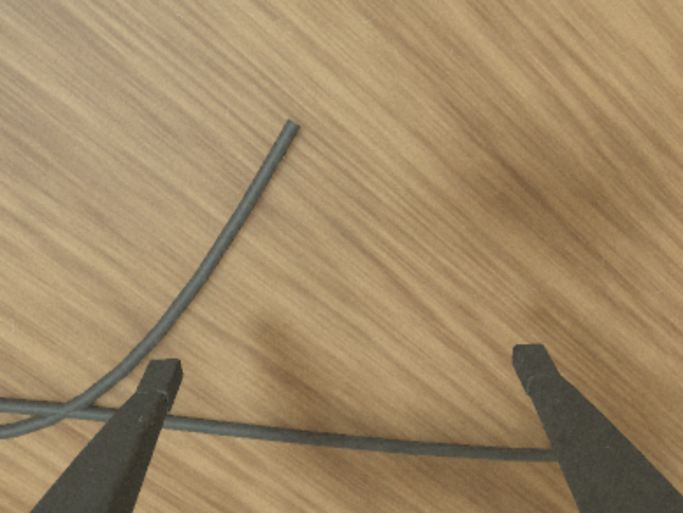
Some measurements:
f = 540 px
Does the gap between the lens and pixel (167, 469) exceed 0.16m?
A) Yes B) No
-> A) Yes
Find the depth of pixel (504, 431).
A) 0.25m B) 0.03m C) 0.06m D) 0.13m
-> A) 0.25m
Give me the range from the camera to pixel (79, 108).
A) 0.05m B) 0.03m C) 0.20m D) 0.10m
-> C) 0.20m
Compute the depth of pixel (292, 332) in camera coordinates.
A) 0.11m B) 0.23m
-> B) 0.23m
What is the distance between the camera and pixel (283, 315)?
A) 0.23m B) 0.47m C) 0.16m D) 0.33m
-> A) 0.23m
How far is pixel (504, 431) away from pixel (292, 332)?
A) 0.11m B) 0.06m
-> A) 0.11m
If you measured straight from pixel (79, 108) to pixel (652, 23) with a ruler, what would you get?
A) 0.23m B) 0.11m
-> A) 0.23m
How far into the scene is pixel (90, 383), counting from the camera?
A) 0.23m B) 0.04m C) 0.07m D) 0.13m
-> A) 0.23m
